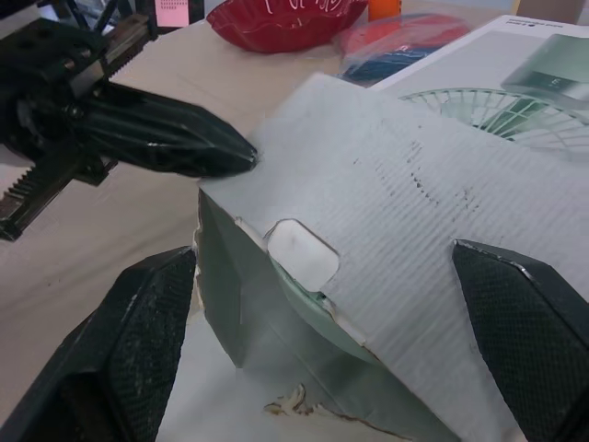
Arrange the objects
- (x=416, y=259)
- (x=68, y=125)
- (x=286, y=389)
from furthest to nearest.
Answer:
(x=286, y=389) → (x=68, y=125) → (x=416, y=259)

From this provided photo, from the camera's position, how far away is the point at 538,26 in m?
0.219

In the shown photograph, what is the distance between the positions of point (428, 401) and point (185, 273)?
2.67 inches

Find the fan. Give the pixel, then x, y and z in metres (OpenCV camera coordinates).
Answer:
[307,299], at (0.005, 0.024, 0.113)

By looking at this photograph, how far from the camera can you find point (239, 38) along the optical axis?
50.2 centimetres

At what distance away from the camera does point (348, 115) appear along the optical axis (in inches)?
5.95

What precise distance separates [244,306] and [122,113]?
0.381 ft

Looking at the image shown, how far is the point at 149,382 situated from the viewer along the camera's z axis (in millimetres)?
70

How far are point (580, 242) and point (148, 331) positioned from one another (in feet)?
0.384

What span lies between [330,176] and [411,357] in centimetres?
7.0

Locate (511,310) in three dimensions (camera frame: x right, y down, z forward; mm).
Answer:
(45, 18, 74)

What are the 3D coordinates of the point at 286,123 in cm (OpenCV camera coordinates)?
(-0.3, -4.4, 15.8)

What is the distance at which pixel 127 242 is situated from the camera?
0.268m

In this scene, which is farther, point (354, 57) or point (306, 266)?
point (354, 57)

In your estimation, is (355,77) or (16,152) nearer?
(16,152)

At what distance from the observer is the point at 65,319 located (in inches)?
8.88

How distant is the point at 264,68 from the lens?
472mm

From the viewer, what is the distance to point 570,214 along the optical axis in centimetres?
10.8
